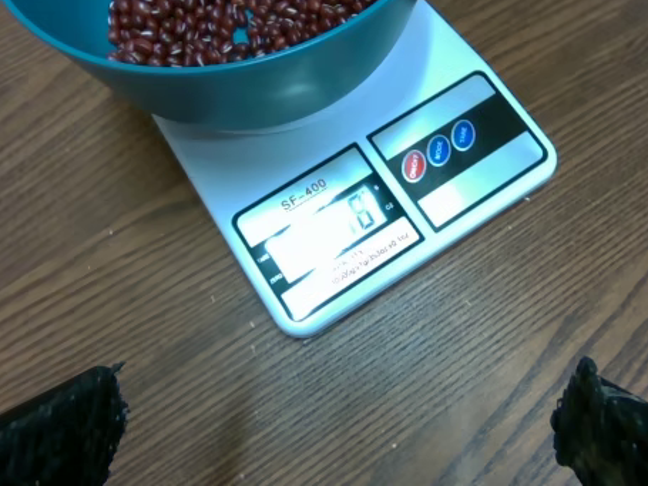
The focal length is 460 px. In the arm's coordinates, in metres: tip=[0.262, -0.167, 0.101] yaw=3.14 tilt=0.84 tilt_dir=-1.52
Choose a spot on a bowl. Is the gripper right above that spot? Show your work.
Bowl: at (257, 93)
Spot straight below the gripper: (358, 407)
Gap right in the image ~ -0.031 m
Gap up in the image ~ 0.095 m
Image right, in the arm's axes = (cos(yaw), sin(yaw)) = (cos(3.14), sin(3.14)) = (-1.000, 0.002)
Image up, in the arm's axes = (-sin(yaw), cos(yaw)) = (-0.002, -1.000)
Move = gap right * image right + gap up * image up = -0.031 * (-1.000, 0.002) + 0.095 * (-0.002, -1.000) = (0.031, -0.095) m
Goal = tip + move = (0.262, -0.167) + (0.031, -0.095) = (0.293, -0.262) m
Length of the move = sqrt(0.031**2 + (-0.095)**2) = 0.100 m
Lined up (within 0.02 m)? 0.100 >= 0.02, so no
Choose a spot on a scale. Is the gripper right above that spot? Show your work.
Scale: at (342, 193)
Spot straight below the gripper: (358, 407)
Gap right in the image ~ -0.006 m
Gap up in the image ~ 0.091 m
Image right, in the arm's axes = (cos(yaw), sin(yaw)) = (cos(3.14), sin(3.14)) = (-1.000, 0.002)
Image up, in the arm's axes = (-sin(yaw), cos(yaw)) = (-0.002, -1.000)
Move = gap right * image right + gap up * image up = -0.006 * (-1.000, 0.002) + 0.091 * (-0.002, -1.000) = (0.006, -0.091) m
Goal = tip + move = (0.262, -0.167) + (0.006, -0.091) = (0.268, -0.258) m
Length of the move = sqrt(0.006**2 + (-0.091)**2) = 0.091 m
Lined up (within 0.02 m)? 0.091 >= 0.02, so no
